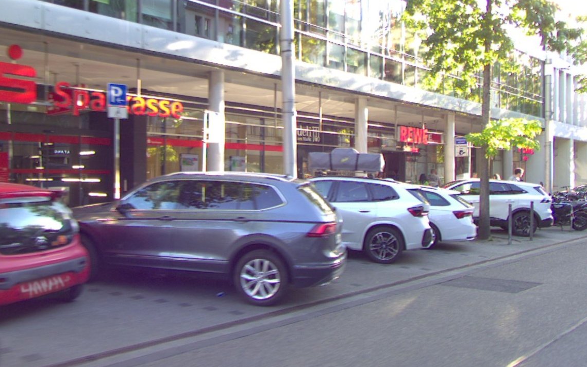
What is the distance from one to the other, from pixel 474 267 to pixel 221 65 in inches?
272

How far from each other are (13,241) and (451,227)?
9718mm

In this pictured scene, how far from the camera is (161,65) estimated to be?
11.9 meters

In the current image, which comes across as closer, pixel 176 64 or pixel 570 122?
pixel 176 64

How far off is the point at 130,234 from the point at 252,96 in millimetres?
10154

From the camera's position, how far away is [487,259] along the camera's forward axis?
1107 centimetres

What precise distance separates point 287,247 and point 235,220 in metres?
0.77

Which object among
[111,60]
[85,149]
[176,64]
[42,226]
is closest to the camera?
[42,226]

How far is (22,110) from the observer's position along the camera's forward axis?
13.3 meters

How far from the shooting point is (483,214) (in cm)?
1478

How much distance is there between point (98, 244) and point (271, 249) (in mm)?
2549

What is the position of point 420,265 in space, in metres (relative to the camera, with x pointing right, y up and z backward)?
(2.31, -1.47, -10.01)

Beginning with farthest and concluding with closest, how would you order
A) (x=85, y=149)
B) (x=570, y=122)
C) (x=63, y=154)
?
1. (x=570, y=122)
2. (x=63, y=154)
3. (x=85, y=149)

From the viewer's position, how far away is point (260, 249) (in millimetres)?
6706

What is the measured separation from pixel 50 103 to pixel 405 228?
23.8ft

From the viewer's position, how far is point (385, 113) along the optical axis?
855 inches

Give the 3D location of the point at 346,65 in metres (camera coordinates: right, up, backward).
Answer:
(1.56, 3.44, -15.90)

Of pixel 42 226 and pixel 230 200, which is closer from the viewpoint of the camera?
pixel 42 226

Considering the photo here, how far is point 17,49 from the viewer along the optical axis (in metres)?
8.83

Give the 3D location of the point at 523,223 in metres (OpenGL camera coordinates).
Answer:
(6.53, -1.10, -15.99)

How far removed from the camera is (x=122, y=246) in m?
6.99

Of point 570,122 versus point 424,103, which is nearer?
point 424,103

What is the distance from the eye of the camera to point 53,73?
11.6m
